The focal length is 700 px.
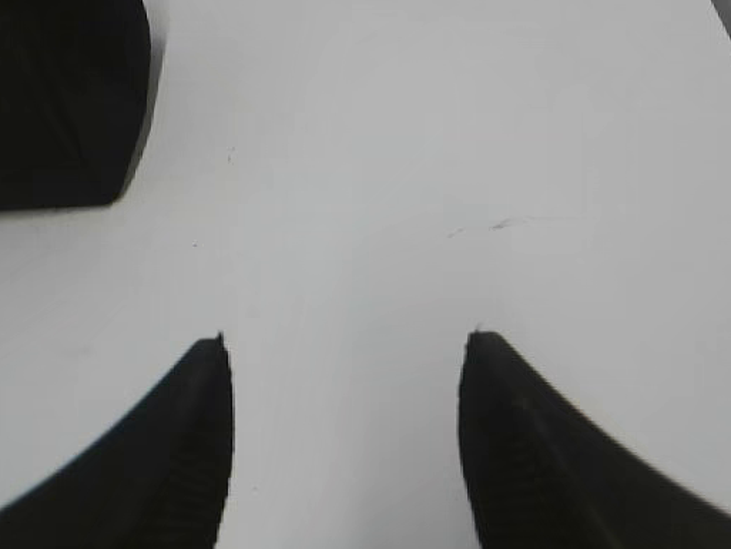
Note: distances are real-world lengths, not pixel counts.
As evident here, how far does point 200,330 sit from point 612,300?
207mm

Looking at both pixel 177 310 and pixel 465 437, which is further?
pixel 177 310

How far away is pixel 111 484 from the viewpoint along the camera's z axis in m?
0.08

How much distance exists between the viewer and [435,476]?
1.024ft

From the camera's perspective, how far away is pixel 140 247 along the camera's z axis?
15.13 inches

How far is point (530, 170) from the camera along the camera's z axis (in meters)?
0.40

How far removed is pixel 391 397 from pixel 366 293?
57mm

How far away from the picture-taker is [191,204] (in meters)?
0.40

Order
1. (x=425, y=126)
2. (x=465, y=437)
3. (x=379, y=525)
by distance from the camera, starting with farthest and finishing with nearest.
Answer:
(x=425, y=126)
(x=379, y=525)
(x=465, y=437)

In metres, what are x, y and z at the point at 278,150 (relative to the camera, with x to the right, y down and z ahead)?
(-0.052, -0.074, 0.414)

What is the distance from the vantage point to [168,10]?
0.49 metres

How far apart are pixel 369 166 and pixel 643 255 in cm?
15.5

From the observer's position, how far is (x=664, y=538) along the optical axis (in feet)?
0.22

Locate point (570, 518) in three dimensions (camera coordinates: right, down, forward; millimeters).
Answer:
(21, 25, 73)

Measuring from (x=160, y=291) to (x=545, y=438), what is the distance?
12.24 inches

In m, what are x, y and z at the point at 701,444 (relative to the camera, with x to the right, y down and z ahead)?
(0.147, 0.074, 0.313)

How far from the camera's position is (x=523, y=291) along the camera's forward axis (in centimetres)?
35.6

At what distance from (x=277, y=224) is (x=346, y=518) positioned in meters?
0.16

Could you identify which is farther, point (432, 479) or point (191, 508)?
point (432, 479)

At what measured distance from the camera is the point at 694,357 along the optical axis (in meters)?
0.33

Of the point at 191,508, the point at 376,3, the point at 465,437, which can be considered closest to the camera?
the point at 191,508

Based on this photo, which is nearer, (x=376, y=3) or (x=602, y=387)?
(x=602, y=387)

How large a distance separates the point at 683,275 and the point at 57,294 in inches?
12.73
